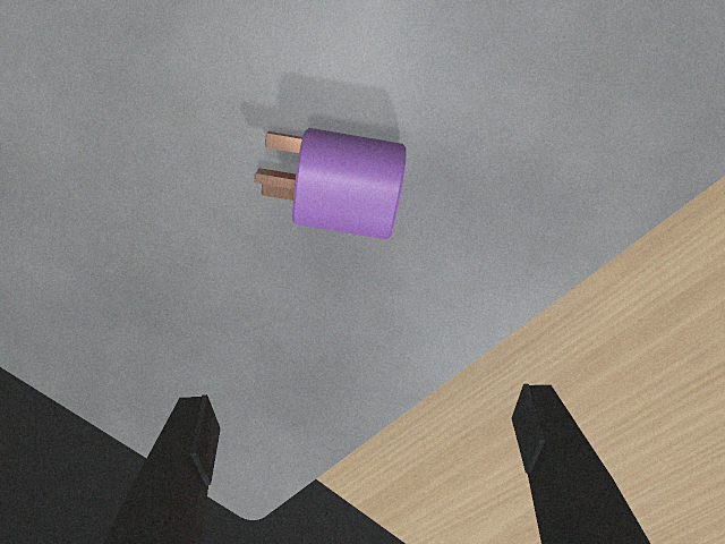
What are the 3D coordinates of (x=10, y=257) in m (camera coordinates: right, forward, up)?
(-0.179, 0.271, 0.007)

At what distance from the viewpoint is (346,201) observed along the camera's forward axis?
216 millimetres

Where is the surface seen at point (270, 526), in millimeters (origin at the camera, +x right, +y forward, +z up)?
(-231, 1333, -635)

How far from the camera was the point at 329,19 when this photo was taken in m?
0.216

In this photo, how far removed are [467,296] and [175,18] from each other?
18.3 cm

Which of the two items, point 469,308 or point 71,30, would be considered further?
point 469,308

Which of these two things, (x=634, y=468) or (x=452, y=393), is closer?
(x=452, y=393)

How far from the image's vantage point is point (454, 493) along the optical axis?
0.339 meters

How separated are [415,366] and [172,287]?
13.6 cm

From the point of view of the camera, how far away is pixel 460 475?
0.332m

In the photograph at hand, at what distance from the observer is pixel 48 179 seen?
0.824 ft

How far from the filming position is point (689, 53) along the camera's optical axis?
0.714 feet

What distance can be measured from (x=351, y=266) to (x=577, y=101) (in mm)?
126

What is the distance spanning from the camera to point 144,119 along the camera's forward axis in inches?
9.32

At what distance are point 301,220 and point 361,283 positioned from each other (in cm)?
6.1

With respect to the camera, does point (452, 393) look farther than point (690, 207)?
Yes

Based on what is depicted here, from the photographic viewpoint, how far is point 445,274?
0.878 ft
